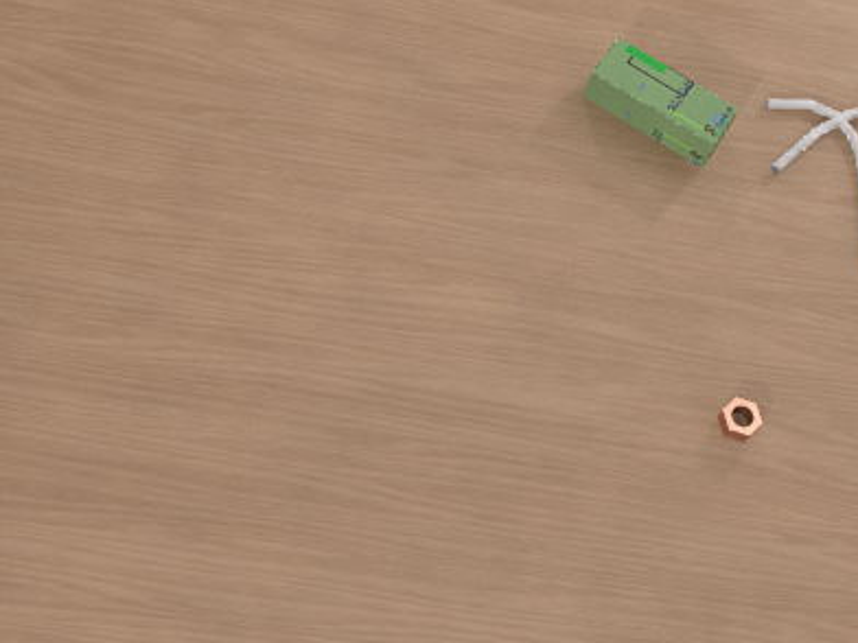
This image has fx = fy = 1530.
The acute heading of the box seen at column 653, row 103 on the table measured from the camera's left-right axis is 33 deg.
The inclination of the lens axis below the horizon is 63 deg.
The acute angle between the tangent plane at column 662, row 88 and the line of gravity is 90 deg.
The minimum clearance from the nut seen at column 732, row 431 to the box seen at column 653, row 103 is 14.8 cm.
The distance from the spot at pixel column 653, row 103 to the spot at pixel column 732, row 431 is 19.6 cm.
